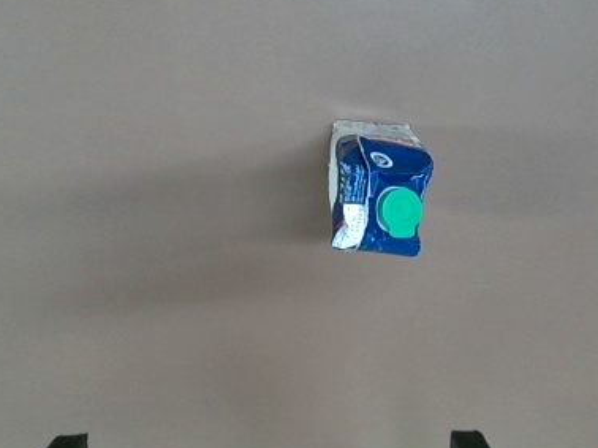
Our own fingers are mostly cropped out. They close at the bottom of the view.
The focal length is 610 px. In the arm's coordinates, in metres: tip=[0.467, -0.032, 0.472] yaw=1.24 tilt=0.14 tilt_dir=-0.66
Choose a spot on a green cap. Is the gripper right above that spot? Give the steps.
Green cap: at (399, 208)
Going straight down, the gripper lands at: (316, 161)
Gap right in the picture ≈ 0.064 m
Gap up in the picture ≈ -0.001 m
Picture right, in the arm's axes = (cos(yaw), sin(yaw)) = (cos(1.24), sin(1.24)) = (0.325, 0.946)
Picture up, in the arm's axes = (-sin(yaw), cos(yaw)) = (-0.946, 0.325)
Move = gap right × picture right + gap up × picture up = 0.064 × (0.325, 0.946) + (-0.001) × (-0.946, 0.325) = (0.022, 0.060) m
Goal = tip + move = (0.467, -0.032) + (0.022, 0.060) = (0.489, 0.028) m
Distance to move = √(0.022² + 0.060²) = 0.064 m
Lined up (within 0.02 m)? 0.064 ≥ 0.02, so no
